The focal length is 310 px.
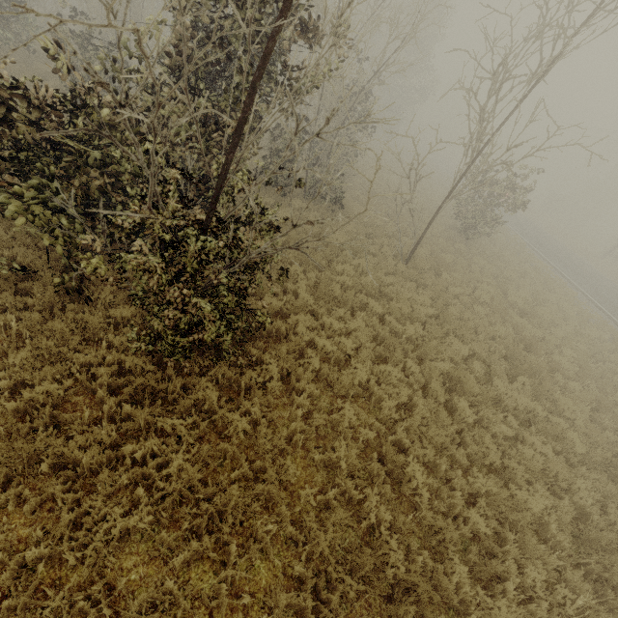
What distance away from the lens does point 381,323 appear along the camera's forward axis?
9.45 m

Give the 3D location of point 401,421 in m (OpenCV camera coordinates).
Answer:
(2.03, 2.48, 6.81)

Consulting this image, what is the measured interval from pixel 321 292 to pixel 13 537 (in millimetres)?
7042

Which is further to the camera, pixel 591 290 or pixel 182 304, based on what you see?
pixel 591 290

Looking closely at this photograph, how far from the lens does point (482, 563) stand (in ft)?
16.0

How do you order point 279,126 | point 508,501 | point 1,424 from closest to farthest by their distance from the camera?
point 1,424 < point 508,501 < point 279,126

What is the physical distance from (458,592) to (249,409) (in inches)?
162

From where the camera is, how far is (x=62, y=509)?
3801mm

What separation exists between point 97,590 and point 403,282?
10.9 meters

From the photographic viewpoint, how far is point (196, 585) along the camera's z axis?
3758 mm

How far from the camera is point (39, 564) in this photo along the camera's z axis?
130 inches

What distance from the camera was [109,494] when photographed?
409 centimetres

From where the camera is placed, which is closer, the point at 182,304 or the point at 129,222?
the point at 129,222

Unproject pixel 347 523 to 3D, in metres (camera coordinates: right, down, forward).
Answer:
(0.60, 3.38, 4.86)

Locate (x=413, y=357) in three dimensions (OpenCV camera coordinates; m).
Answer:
(2.87, 1.33, 8.45)

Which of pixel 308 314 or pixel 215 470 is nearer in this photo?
pixel 215 470

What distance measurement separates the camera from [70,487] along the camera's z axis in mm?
4023

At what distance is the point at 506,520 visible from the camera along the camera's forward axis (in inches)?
225

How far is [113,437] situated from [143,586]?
1.78 m

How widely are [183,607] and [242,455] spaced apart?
1897 millimetres

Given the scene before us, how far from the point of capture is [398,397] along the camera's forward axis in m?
6.82

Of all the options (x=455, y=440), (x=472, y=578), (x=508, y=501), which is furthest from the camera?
(x=455, y=440)

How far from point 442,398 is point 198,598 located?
18.4ft
